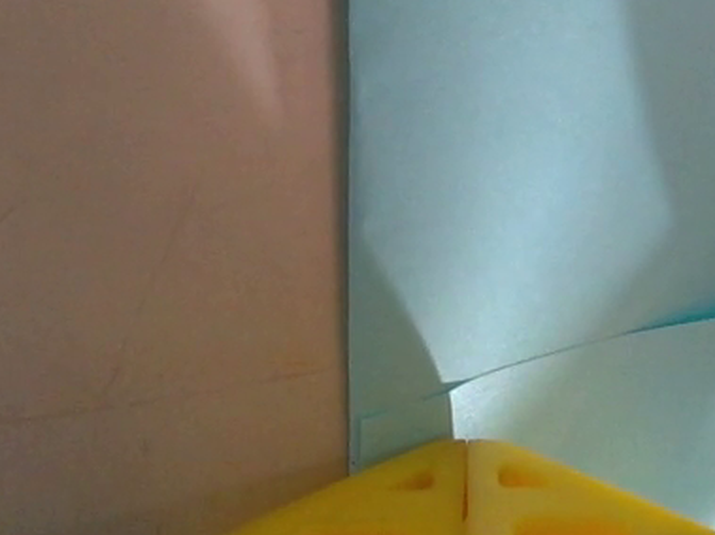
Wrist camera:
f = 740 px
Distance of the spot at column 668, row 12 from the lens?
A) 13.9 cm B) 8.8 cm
B) 8.8 cm
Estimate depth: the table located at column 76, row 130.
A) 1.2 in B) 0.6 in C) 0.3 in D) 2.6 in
D) 2.6 in
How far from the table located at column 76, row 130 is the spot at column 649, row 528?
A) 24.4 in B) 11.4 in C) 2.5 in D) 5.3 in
C) 2.5 in
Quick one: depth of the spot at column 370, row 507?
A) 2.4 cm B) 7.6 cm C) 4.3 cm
B) 7.6 cm
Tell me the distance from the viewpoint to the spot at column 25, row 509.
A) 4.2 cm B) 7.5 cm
B) 7.5 cm
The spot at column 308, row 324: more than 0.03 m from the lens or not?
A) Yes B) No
A) Yes
